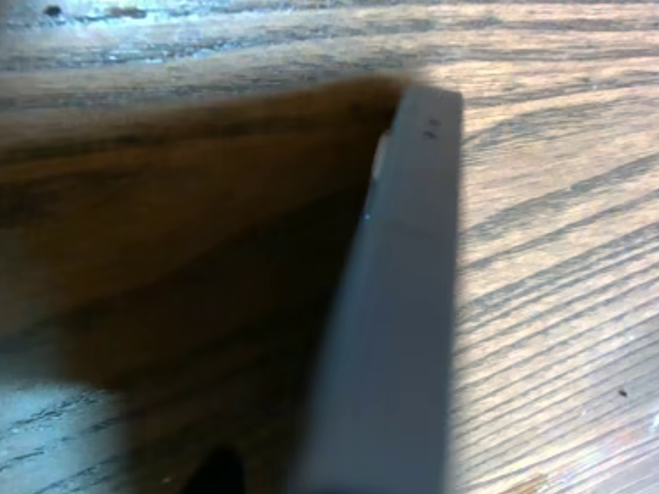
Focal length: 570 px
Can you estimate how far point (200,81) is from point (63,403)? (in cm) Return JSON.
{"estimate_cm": 5.1}

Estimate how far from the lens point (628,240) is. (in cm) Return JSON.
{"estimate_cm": 13.8}

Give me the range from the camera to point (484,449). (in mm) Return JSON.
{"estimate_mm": 164}

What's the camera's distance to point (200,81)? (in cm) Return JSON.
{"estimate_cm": 6.7}

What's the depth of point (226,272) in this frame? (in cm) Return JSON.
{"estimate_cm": 8.4}

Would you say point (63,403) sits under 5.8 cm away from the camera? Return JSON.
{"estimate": false}

